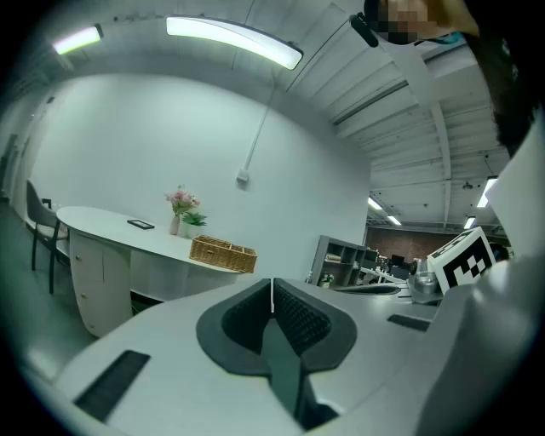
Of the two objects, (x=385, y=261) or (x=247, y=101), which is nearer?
(x=247, y=101)

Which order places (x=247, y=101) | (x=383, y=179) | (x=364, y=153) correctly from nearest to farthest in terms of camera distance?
(x=247, y=101) → (x=364, y=153) → (x=383, y=179)

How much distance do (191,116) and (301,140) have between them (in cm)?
119.9

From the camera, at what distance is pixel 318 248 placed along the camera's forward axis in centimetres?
145.4

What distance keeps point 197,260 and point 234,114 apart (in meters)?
1.334

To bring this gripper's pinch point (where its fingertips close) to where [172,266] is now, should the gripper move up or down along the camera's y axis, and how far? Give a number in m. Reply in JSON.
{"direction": "down", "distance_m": 0.179}

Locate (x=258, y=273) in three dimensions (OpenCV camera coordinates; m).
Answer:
(-0.130, 0.549, 1.188)

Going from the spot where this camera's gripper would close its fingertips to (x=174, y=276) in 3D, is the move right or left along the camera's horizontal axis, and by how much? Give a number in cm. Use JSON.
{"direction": "left", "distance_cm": 48.8}

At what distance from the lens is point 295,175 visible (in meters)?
1.333

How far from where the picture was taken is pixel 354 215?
5.766 feet

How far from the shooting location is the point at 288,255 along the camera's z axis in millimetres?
1319

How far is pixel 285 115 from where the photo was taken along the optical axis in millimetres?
1285

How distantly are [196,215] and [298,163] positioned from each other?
1134mm

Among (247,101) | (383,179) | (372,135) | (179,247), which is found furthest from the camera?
(383,179)

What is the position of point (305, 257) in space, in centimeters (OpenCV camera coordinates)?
(38.1, 46.1, 141.0)

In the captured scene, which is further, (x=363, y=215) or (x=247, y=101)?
(x=363, y=215)

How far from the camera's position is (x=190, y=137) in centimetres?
92.1

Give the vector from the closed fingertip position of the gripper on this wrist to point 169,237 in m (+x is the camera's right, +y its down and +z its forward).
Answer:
(-0.658, 0.073, 0.577)

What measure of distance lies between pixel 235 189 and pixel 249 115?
813 mm

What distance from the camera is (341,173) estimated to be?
5.345ft

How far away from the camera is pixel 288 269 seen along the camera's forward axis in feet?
4.338

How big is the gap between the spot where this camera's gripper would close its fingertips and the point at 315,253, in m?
1.499

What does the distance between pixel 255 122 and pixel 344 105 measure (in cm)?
133.2

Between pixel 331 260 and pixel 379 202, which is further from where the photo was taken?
pixel 379 202

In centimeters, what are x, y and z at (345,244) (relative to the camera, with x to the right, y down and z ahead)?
(93.0, 35.0, 148.9)

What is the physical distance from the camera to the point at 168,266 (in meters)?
0.484

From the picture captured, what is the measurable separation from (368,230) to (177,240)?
21.906ft
